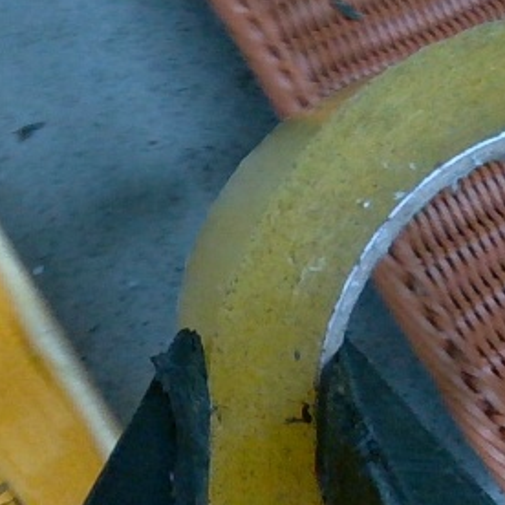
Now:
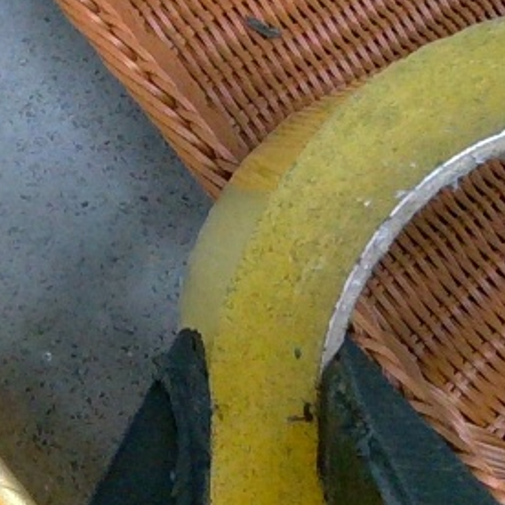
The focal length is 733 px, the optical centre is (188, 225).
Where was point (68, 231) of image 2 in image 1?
[133, 165]
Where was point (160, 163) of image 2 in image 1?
[228, 118]
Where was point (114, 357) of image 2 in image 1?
[161, 290]
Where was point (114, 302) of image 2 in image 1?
[168, 239]
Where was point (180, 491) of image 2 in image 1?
on the gripper
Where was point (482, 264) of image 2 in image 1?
out of view
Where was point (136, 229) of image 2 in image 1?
[198, 175]
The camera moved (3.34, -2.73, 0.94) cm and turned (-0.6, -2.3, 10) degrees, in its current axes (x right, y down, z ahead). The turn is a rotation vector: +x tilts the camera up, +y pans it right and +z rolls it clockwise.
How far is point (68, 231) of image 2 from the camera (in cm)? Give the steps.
In image 1: (133, 165)
Lens distortion: small
Without the rotation = (133, 165) rotated by (0.6, 2.3, -10) degrees = (152, 165)
Shift in x = 152 - 68 = 84 px
Pixels from centre = 152 - 188 = -36 px
Depth = (focal length * move right - pixels from centre * move ahead) / shift = (733 * 3.34 - (-36) * 0.94) / 84 = (2448.22 - (-33.84)) / 84 = 2482.06 / 84 = 29.5 cm
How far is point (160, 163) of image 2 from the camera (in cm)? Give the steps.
In image 1: (228, 118)
Lens distortion: small
Without the rotation = (228, 118) rotated by (0.6, 2.3, -10) degrees = (238, 102)
Shift in x = 238 - 160 = 78 px
Pixels from centre = 238 - 188 = 50 px
Depth = (focal length * move right - pixels from centre * move ahead) / shift = (733 * 3.34 - 50 * 0.94) / 78 = (2448.22 - 47) / 78 = 2401.22 / 78 = 30.8 cm
